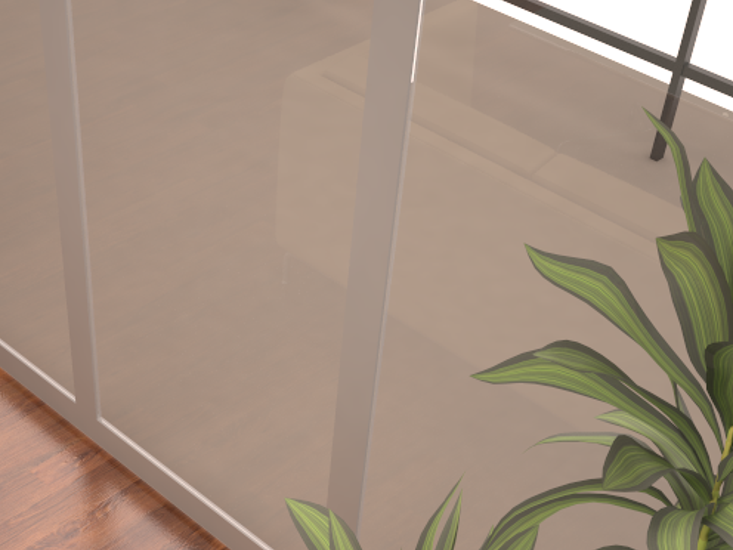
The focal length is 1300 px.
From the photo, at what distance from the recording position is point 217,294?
10.3ft

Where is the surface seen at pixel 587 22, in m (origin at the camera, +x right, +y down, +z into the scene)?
(0.34, -0.38, 2.15)

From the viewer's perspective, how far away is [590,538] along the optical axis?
2573 mm

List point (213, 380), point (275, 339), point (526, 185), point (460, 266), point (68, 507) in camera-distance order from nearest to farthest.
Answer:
1. point (526, 185)
2. point (460, 266)
3. point (275, 339)
4. point (213, 380)
5. point (68, 507)

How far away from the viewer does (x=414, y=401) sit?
2.78 m

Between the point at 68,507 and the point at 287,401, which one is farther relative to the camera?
the point at 68,507

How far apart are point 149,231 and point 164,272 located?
0.11 m

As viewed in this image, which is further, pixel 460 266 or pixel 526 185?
pixel 460 266

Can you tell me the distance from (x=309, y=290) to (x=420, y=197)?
0.44 meters

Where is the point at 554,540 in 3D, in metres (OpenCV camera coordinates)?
(0.38, 0.54, 2.65)

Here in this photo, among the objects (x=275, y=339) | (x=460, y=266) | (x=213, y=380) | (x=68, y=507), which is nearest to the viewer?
(x=460, y=266)

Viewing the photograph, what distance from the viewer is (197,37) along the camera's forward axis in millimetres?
2821

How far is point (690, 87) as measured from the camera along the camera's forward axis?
2.07m

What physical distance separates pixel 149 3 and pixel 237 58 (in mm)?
272

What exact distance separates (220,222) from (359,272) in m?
0.44

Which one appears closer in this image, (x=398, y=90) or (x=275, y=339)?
(x=398, y=90)

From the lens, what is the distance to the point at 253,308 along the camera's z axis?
306 centimetres

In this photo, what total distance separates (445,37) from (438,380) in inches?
27.8

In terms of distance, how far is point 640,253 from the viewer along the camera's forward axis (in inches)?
88.3

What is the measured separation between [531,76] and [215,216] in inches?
39.0

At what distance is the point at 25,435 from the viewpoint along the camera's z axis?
391cm

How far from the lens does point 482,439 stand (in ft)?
8.80

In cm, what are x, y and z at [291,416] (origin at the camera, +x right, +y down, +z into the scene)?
(-18, 33, 312)
